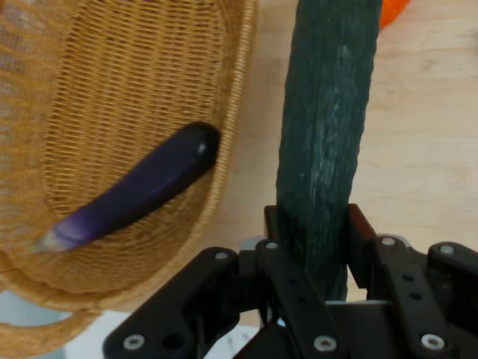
Does the width of the purple eggplant exceed 2.5 cm?
Yes.
The cucumber and the basket: which one is nearer to the camera?
The cucumber.
Longest visible extent of the purple eggplant?
18 cm.
What depth does the camera see the purple eggplant at?
38 cm.
how far away is the purple eggplant at column 139, row 186 from the cucumber at column 324, row 141
24 cm.
